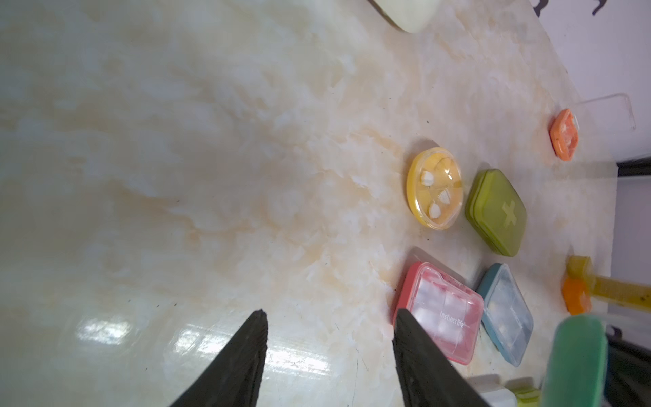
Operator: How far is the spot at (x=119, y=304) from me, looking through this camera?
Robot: 119 mm
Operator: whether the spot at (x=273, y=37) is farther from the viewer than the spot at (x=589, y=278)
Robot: No
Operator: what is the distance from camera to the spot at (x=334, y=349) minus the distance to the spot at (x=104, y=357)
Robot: 62 mm
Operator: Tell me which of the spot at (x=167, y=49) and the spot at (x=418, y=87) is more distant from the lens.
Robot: The spot at (x=418, y=87)
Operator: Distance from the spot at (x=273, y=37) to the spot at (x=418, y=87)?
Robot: 147 mm
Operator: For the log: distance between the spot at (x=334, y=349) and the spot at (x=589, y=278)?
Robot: 513 mm
